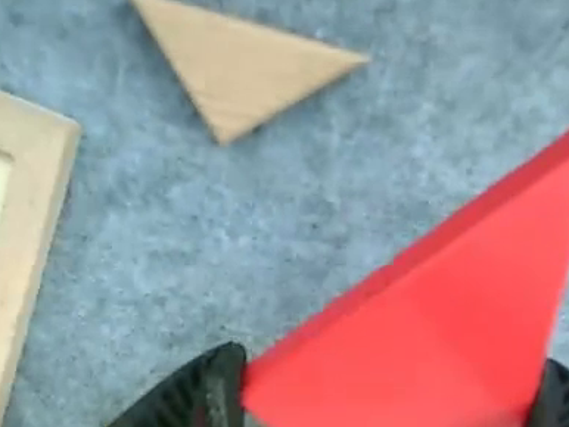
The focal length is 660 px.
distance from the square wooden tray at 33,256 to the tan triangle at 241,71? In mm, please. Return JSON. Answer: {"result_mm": 60}
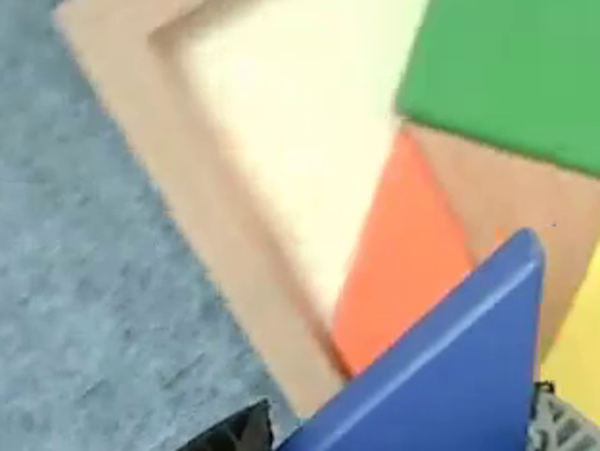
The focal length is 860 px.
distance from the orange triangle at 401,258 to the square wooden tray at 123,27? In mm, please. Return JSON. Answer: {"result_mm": 54}
